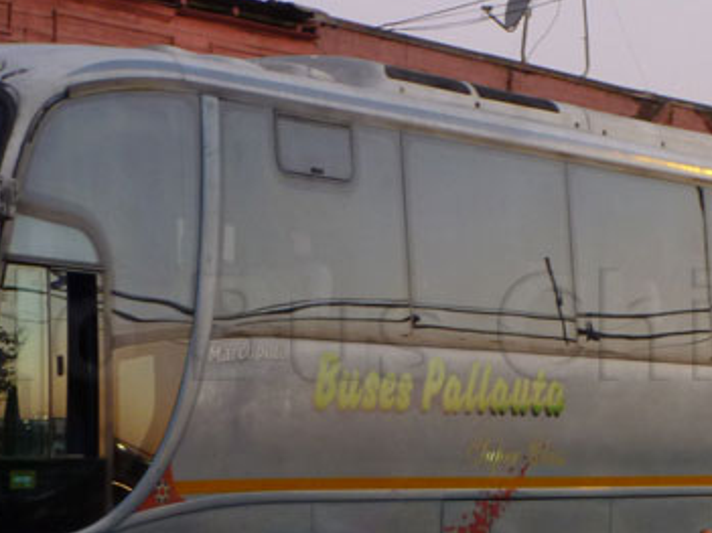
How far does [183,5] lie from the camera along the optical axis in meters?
22.6

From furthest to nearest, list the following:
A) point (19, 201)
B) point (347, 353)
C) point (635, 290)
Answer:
1. point (635, 290)
2. point (347, 353)
3. point (19, 201)

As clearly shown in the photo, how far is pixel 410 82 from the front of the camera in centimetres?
1126

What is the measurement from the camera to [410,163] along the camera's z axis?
35.4 ft

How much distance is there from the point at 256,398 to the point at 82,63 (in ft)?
5.76

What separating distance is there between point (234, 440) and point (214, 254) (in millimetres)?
845

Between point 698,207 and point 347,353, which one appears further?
point 698,207

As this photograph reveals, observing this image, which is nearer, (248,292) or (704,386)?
(248,292)

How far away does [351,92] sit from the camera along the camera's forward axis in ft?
34.8

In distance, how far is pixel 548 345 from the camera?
11537 millimetres

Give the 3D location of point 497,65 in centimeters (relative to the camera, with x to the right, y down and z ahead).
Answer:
(185, -263, 2792)

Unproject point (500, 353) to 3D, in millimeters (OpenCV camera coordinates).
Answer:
(755, 459, 11159)

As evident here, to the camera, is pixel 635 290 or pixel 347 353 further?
pixel 635 290

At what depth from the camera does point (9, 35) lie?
66.4 feet

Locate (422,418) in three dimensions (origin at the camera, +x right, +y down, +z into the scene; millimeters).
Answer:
(334, 762, 10594)

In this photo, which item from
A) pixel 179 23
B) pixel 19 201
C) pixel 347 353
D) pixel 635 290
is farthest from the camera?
pixel 179 23

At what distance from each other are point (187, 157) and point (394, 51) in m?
16.8

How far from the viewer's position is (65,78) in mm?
8800

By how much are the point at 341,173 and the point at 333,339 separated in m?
0.85

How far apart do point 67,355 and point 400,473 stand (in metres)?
2.41

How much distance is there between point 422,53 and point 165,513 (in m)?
17.9

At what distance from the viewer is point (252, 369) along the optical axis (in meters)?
9.60

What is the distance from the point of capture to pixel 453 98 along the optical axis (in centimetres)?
1144
